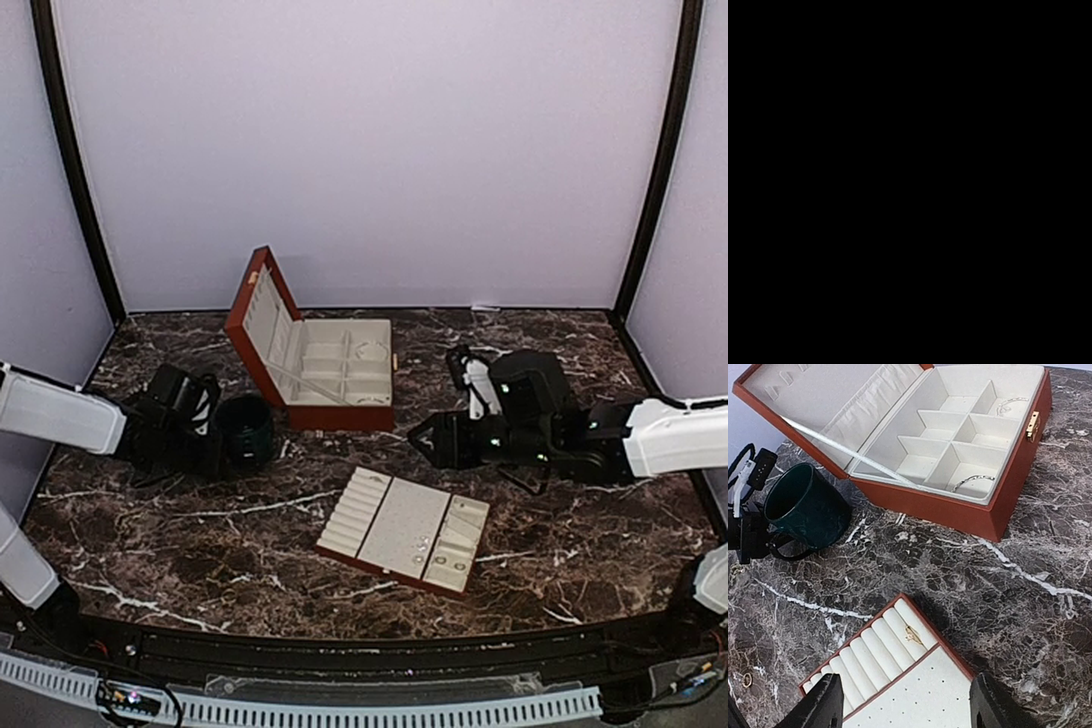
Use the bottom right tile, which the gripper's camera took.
Q1. How far would my fingertips travel in a straight line to get to the tray at (905, 687) in m? No need to be exact.
A1. Approximately 0.12 meters.

